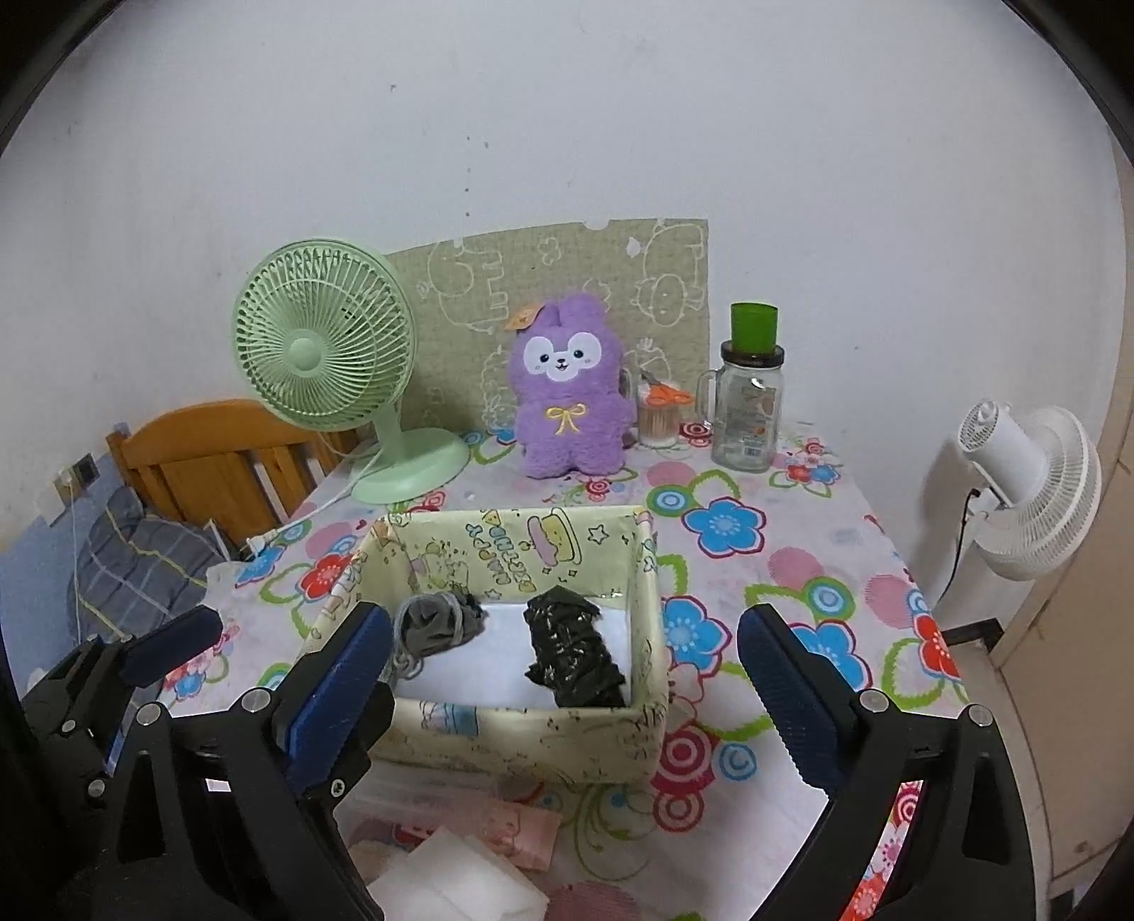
The pink packet at column 490, row 822 and the toothpick cup at column 660, row 419: which of them is farther from the lens?

the toothpick cup

The black rolled cloth at column 571, row 656 and the flowered tablecloth at column 780, row 567: which of them is farther from the lens?

the flowered tablecloth

The purple plush toy at column 568, row 390 and the pale yellow storage box at column 539, row 737: which of them is farther from the lens?

the purple plush toy

The green desk fan at column 334, row 362 and the grey rolled sock at column 440, row 624: which of them is farther from the lens?

the green desk fan

is the purple plush toy at column 568, row 390 over 300 millimeters wide
Reply YES or NO.

NO

